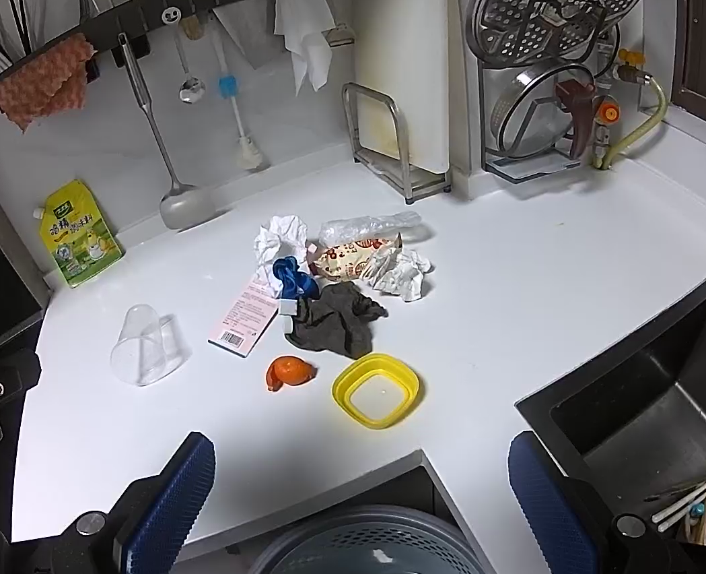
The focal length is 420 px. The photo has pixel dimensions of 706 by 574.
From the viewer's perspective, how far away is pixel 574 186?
0.61m

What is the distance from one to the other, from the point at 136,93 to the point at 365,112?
1.242 ft

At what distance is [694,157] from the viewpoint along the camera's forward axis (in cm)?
46.8

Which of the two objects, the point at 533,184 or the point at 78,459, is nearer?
the point at 78,459

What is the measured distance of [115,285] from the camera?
0.62 metres

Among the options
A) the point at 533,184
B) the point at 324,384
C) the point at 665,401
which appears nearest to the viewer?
the point at 324,384

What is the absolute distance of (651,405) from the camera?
19.13 inches

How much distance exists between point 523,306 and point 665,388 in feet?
1.06

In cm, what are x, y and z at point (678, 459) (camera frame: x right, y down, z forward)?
(46.5, 22.8, 41.3)

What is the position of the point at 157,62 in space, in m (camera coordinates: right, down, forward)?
(-0.313, -0.374, 0.547)

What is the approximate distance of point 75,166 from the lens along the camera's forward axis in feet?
1.93

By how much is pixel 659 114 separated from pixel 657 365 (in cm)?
38.9

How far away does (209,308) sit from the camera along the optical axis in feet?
1.72

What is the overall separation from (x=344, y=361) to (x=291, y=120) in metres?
0.49

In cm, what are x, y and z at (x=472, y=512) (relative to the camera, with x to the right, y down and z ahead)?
(9.4, 17.3, 27.8)

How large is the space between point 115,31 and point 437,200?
0.57 m

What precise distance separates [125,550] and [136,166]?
72.6cm

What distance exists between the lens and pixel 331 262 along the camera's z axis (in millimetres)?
504

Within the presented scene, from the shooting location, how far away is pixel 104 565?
0.06m

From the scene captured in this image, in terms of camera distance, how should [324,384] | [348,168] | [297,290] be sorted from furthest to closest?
[348,168] > [297,290] > [324,384]

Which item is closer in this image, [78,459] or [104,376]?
[78,459]

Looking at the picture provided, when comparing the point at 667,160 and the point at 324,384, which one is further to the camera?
the point at 667,160

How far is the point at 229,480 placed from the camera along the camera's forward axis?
334 millimetres
